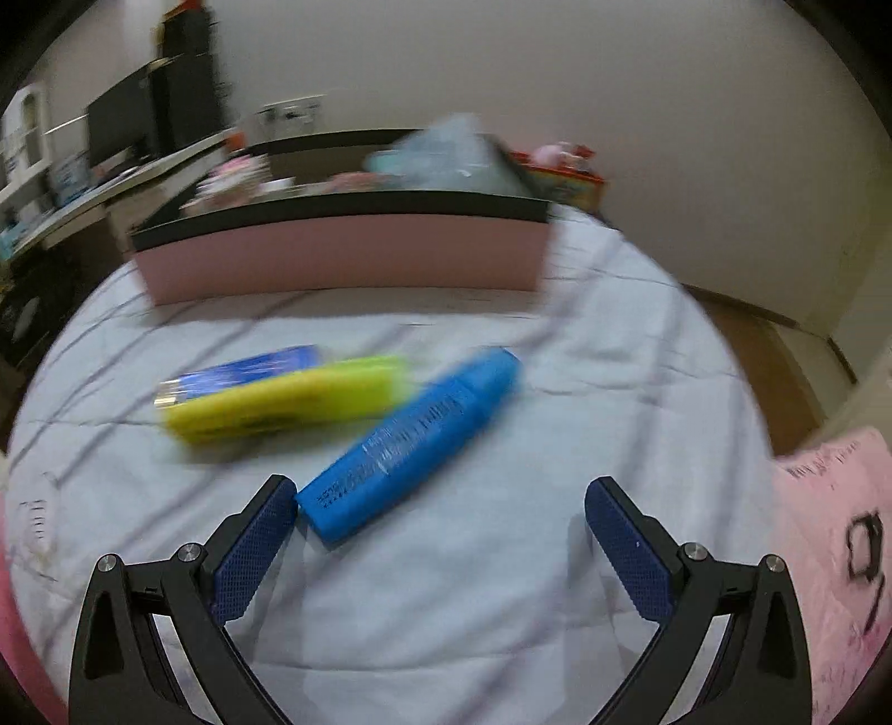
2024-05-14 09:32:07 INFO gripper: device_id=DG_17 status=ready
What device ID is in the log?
The device ID in the log is DG_17.
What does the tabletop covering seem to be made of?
Fabric or thin plastic
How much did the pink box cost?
The photo doesn't show what the pink box cost, so I can't tell.
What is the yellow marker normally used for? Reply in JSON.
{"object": "yellow marker", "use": "highlighting or marking text"}
